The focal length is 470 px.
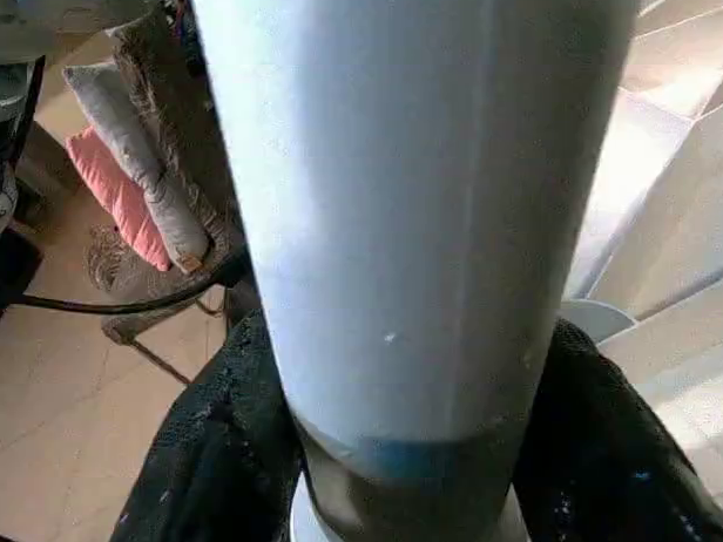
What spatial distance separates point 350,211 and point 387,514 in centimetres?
5.4

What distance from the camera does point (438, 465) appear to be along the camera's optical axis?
6.9cm

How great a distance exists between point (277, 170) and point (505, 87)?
0.024m

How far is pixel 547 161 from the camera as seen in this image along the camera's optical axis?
4.7 cm

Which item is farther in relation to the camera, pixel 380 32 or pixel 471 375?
pixel 471 375

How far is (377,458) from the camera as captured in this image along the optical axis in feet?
0.227

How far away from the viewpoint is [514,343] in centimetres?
6.0

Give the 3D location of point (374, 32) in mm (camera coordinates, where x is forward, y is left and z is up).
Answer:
(40, -1, 21)

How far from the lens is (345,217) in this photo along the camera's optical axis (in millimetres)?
50

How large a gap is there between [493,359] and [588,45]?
0.037 m

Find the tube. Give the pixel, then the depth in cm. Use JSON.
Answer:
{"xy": [411, 201], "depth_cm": 4.8}

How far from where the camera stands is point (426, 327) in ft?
0.183

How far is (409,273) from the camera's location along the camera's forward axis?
52 mm

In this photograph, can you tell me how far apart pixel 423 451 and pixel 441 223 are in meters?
0.036

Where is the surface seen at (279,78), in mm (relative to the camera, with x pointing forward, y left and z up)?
(44, 8, 18)

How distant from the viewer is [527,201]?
4.9cm

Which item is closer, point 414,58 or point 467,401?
point 414,58
